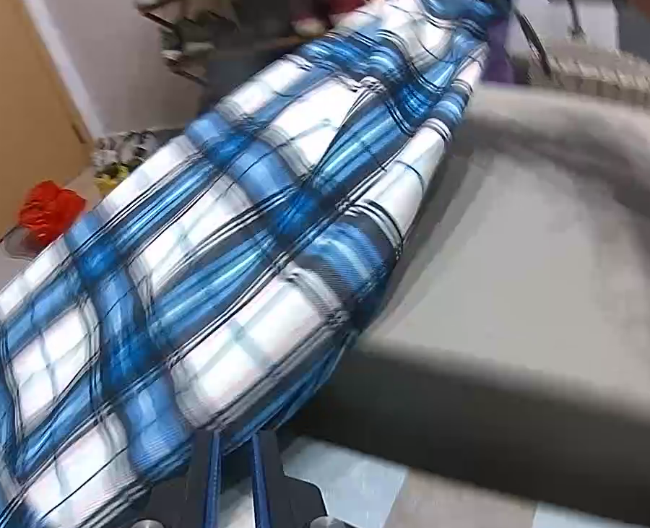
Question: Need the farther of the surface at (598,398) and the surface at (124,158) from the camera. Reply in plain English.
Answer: Of the surface at (598,398) and the surface at (124,158), the one with the larger depth is the surface at (124,158).

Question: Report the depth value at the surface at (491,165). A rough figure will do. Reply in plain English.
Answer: Relative to the camera, the surface at (491,165) sits at a depth of 26 cm.

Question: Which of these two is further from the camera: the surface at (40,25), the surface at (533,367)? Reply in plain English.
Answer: Checking the surface at (40,25) against the surface at (533,367), the farther from the camera turns out to be the surface at (40,25).

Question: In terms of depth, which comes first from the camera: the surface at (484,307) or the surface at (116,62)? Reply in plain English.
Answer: In the depth comparison of the surface at (484,307) and the surface at (116,62), the closer one is the surface at (484,307).

